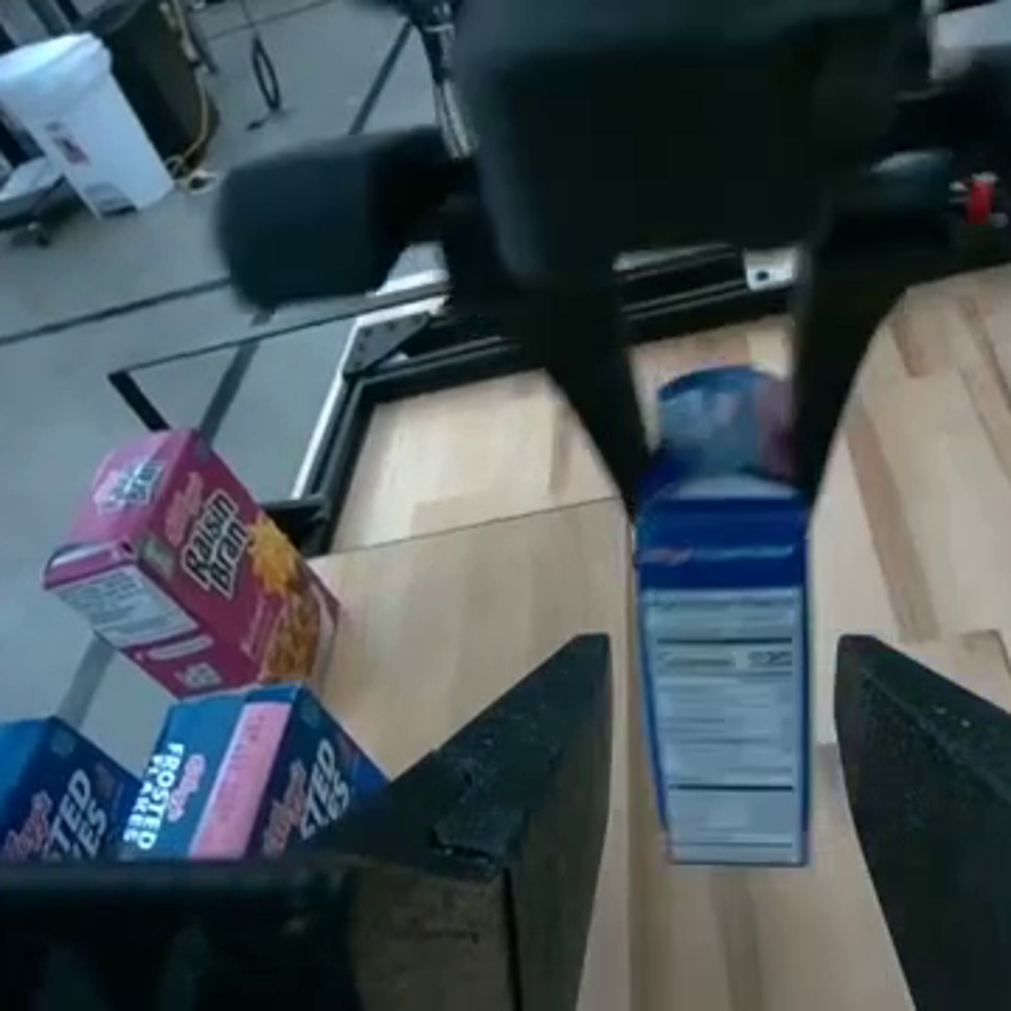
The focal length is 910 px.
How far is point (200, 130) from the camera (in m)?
4.030
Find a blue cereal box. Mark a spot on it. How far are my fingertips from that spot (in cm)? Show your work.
Where the fingertips would meet: at (727, 673), depth ~ 11.0 cm
Blue cereal box: at (256, 773), depth ~ 23.5 cm
Forward = object depth - fingertip depth = 23.5 - 11.0 = 12.5 cm
Right of the fingertips ~ -11.0 cm
Down from the fingertips ~ 4.8 cm
Straight-line distance = sqrt(forward**2 + right**2 + down**2) = sqrt(12.5**2 + (-11.0)**2 + 4.8**2) = 17.3 cm
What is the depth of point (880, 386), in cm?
53.3
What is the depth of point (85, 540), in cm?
32.1
